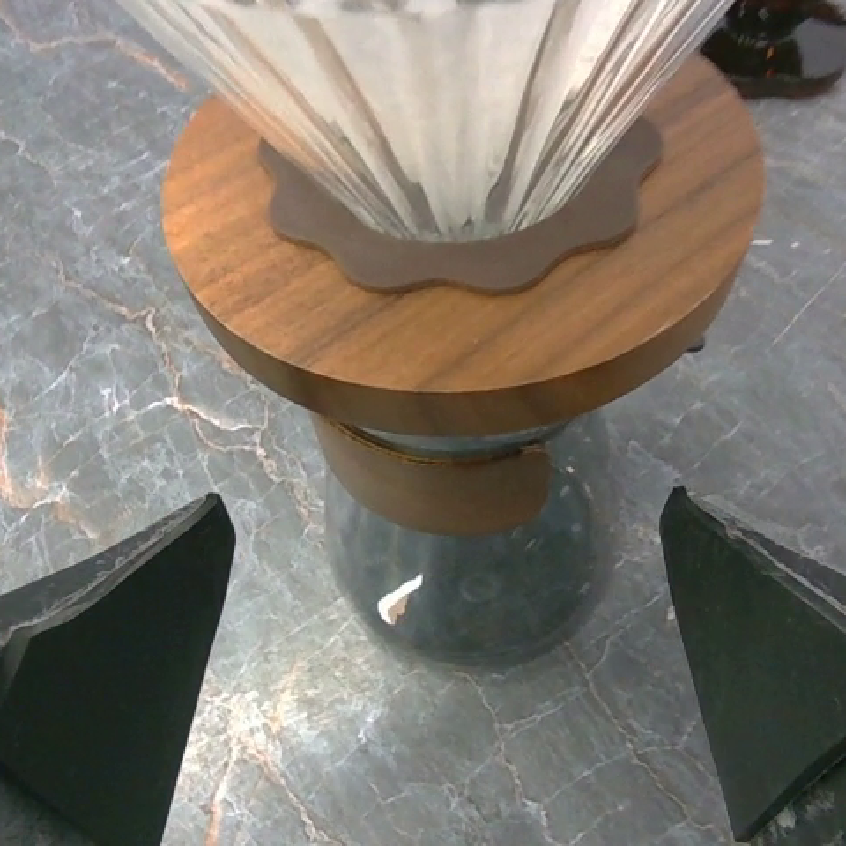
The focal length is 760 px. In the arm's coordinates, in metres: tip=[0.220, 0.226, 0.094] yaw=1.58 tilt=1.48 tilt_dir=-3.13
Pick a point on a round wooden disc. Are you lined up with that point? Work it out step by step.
Round wooden disc: pixel (443, 360)
Where the gripper would land if it went straight down: (444, 511)
Gap right in the image ≈ 0.002 m
Gap up in the image ≈ -0.003 m
Image right, in the arm's axes = (cos(yaw), sin(yaw)) = (cos(1.58), sin(1.58)) = (-0.009, 1.000)
Image up, in the arm's axes = (-sin(yaw), cos(yaw)) = (-1.000, -0.009)
Move = gap right × image right + gap up × image up = 0.002 × (-0.009, 1.000) + (-0.003) × (-1.000, -0.009) = (0.003, 0.002) m
New position = tip + move = (0.220, 0.226) + (0.003, 0.002) = (0.223, 0.228) m
Distance to move = √(0.003² + 0.002²) = 0.004 m
Lined up (within 0.02 m)? 0.004 < 0.02, so yes
